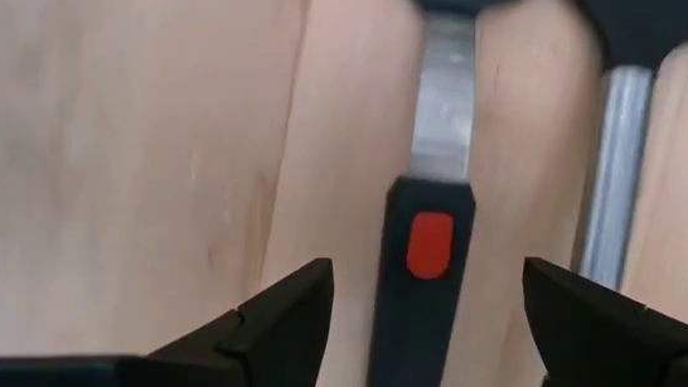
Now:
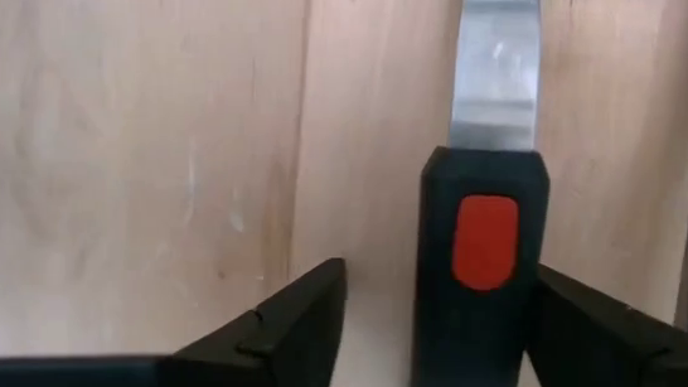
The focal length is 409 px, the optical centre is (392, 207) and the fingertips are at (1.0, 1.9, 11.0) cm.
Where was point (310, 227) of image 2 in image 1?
[286, 224]
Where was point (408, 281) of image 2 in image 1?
[371, 269]
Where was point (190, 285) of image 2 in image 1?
[184, 262]
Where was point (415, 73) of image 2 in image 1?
[378, 117]
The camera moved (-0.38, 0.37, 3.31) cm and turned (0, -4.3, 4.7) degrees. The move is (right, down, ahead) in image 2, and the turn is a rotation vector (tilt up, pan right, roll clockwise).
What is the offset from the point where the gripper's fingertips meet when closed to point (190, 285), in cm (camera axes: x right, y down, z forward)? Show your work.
In image 1: (184, 262)
Lens distortion: small
Corrected for the turn = (184, 262) rotated by (0, 4.3, -4.7) degrees = (226, 275)
Shift in x = 226 - 190 = 36 px
Pixels from centre = 226 - 392 = -166 px
Depth = (focal length * move right - pixels from centre * move ahead) / shift = (409 * (-0.38) - (-166) * 3.31) / 36 = (-155.42 - (-549.46)) / 36 = 394.04 / 36 = 10.9 cm
Right of the camera = (x - centre x) * depth / focal length = (190 - 392) * 10.9 / 409 = -5.4 cm
Down from the camera = (y - centre y) * depth / focal length = (285 - 207) * 10.9 / 409 = 2.1 cm
From the fingertips = (right, down, depth) - fingertips = (-5.4, 2.1, 10.9) - (1.0, 1.9, 11.0) = (-6.4, 0.2, -0.1) cm
Is that point where the fingertips would close? no
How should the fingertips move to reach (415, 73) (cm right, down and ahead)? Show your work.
In image 1: (378, 117)
Lens distortion: small
Corrected for the turn = (378, 117) rotated by (0, 4.3, -4.7) degrees = (401, 117)
Shift in y = 117 - 73 = 44 px
Pixels from centre = 117 - 207 = -90 px
Depth = (focal length * move down - pixels from centre * move ahead) / shift = (409 * 0.37 - (-90) * 3.31) / 44 = (151.33 - (-297.9)) / 44 = 449.23 / 44 = 10.2 cm
Right of the camera = (x - centre x) * depth / focal length = (415 - 392) * 10.2 / 409 = 0.6 cm
Down from the camera = (y - centre y) * depth / focal length = (73 - 207) * 10.2 / 409 = -3.3 cm
From the fingertips = (right, down, depth) - fingertips = (0.6, -3.3, 10.2) - (1.0, 1.9, 11.0) = (-0.4, -5.2, -0.8) cm
Is that point where the fingertips would close? no
